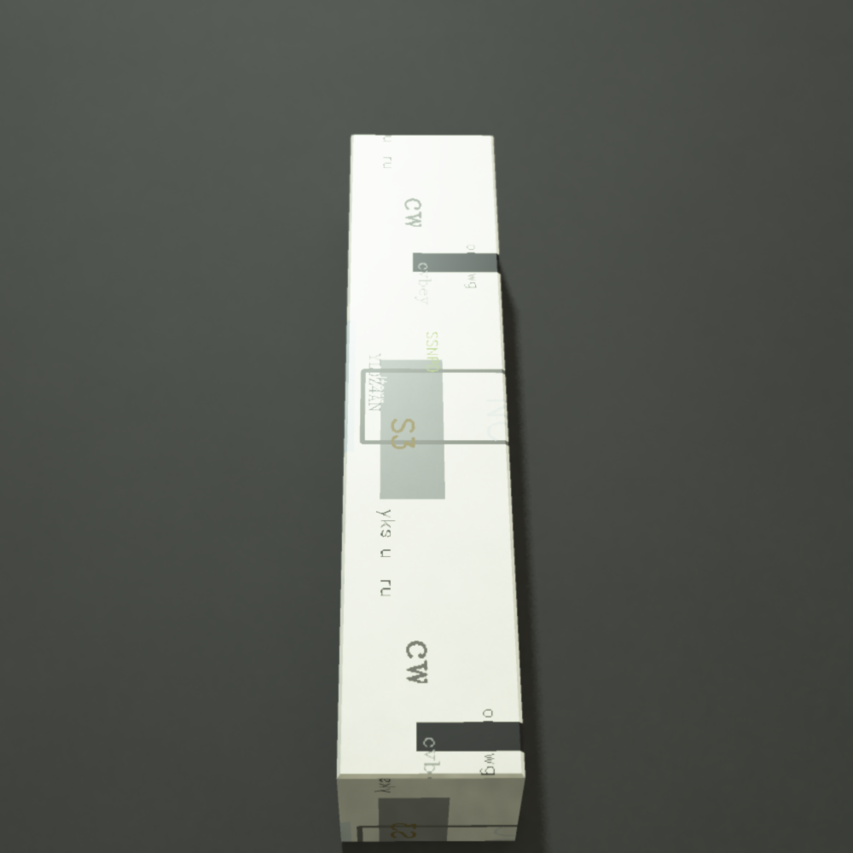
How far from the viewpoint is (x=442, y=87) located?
20.75 inches

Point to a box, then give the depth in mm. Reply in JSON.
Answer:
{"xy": [426, 504], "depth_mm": 387}

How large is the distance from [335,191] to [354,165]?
0.047 meters

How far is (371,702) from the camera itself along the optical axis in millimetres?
356

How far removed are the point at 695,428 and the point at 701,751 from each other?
9.7 cm

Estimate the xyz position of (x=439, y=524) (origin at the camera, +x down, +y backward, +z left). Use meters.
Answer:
(0.023, -0.384, -0.003)

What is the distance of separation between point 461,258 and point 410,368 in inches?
1.58

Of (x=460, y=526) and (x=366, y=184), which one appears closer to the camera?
(x=460, y=526)

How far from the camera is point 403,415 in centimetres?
40.2

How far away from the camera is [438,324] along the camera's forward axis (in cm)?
41.9

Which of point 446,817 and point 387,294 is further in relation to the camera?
point 387,294

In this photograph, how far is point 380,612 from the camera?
370 mm

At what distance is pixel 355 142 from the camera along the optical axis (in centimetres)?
45.8

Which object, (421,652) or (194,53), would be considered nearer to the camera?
(421,652)

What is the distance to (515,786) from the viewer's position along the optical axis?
0.351 m

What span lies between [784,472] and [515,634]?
0.113m

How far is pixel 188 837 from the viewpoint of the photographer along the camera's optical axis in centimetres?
37.7

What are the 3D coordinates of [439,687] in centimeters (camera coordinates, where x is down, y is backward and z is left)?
(5.8, -35.9, -0.3)
